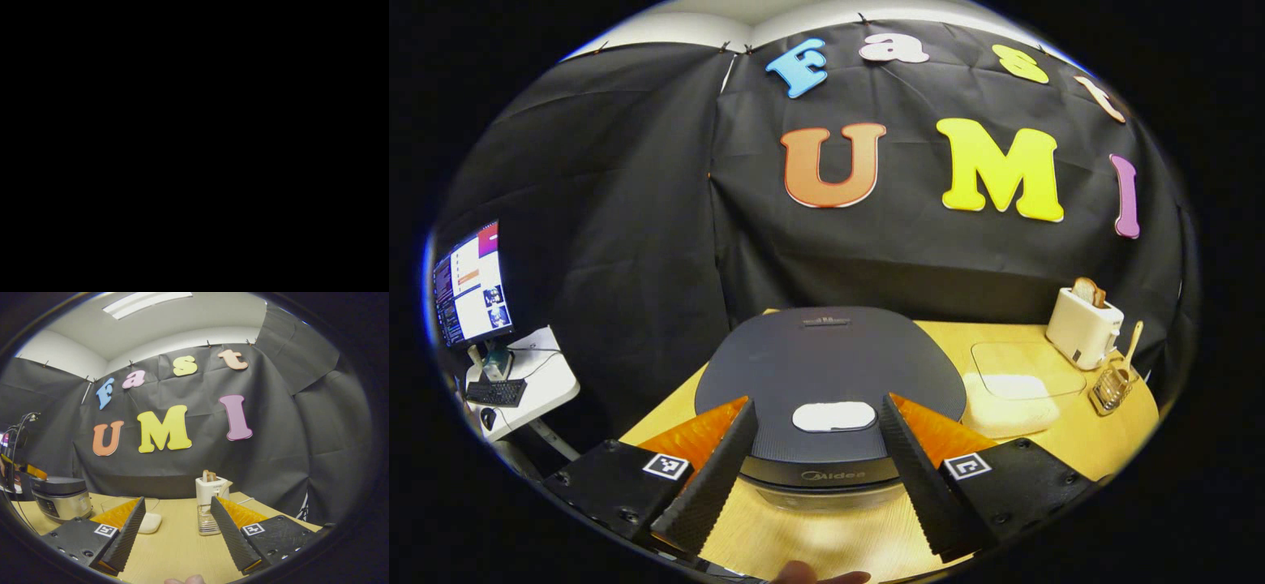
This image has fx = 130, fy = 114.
| real distance point [168, 448] to the chopstick holder at pixel [206, 524] | 55.9 cm |
| real distance point [203, 492] to point [78, 474] | 114.6 cm |
| real distance point [76, 503] to point [119, 389] | 109.2 cm |
| real distance point [130, 439] to point [211, 490] | 66.6 cm |
| nearer to lens (point [119, 389] / the chopstick holder at pixel [206, 524]) | the chopstick holder at pixel [206, 524] |
| camera range to point [130, 439] | 84.8 cm |
| closest between point [168, 448] and point [76, 503] | point [76, 503] |
